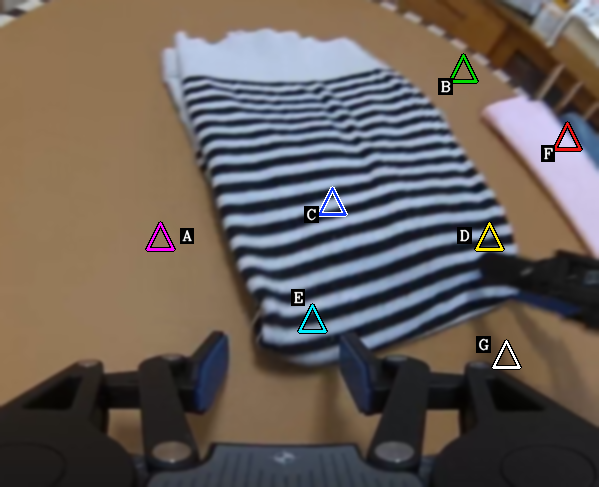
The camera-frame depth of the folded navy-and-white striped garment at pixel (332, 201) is 23.1 cm.
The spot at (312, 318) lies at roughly 19.0 cm from the camera.
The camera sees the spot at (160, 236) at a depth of 19.7 cm.
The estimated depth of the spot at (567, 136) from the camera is 43.4 cm.
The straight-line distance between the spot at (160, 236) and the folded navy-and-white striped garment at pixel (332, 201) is 10.4 cm.
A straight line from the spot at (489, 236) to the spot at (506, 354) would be 8.7 cm long.
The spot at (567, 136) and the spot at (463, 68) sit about 18.2 cm from each other.
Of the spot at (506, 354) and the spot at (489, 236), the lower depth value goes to the spot at (506, 354).
